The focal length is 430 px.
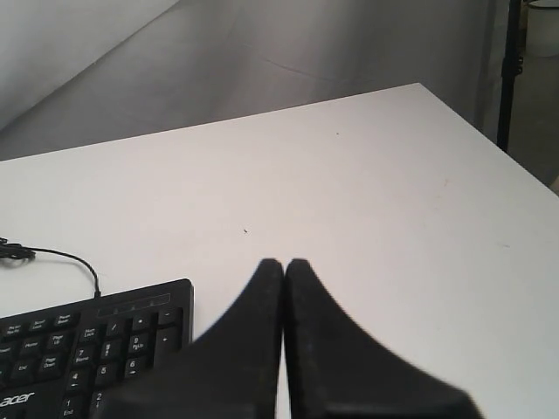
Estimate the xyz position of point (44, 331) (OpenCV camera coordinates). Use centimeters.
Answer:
(-18.2, 10.8, 33.8)

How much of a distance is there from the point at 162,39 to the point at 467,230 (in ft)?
2.175

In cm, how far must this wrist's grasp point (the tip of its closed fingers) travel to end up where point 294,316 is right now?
3.5

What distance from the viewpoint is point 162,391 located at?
5.4 centimetres

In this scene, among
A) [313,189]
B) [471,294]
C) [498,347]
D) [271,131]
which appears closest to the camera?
[498,347]

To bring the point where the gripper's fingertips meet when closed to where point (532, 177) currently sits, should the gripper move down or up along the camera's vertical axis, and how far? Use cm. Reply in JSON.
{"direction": "up", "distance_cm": 4.9}

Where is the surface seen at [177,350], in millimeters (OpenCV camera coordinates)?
(-71, 112, 306)

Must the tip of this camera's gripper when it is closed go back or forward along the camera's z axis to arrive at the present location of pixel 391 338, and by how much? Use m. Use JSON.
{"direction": "forward", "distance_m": 0.197}

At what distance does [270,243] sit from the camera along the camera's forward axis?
16.57 inches

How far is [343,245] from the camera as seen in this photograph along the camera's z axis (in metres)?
0.405

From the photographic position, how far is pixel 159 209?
0.498m

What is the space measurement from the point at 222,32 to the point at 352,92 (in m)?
0.296

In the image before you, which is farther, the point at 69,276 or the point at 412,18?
the point at 412,18

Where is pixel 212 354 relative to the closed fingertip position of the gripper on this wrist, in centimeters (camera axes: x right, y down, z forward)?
(-1.2, -0.8, -5.2)

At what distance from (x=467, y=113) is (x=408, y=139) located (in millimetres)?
531

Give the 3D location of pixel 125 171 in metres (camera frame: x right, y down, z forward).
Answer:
(-0.208, -0.028, 0.585)

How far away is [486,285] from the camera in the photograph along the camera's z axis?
0.346 metres

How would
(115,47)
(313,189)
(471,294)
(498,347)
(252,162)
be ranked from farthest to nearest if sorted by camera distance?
(115,47), (252,162), (313,189), (471,294), (498,347)

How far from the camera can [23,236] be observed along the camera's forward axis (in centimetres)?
49.1

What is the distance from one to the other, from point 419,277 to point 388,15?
648 mm

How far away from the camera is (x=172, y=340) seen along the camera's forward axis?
31.3 cm

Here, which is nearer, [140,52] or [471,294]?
[471,294]

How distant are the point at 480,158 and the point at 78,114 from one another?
29.20 inches

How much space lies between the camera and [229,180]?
1.745 ft

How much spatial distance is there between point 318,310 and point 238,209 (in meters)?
0.394

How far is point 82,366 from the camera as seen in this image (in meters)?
0.304

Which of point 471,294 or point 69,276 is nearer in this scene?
point 471,294
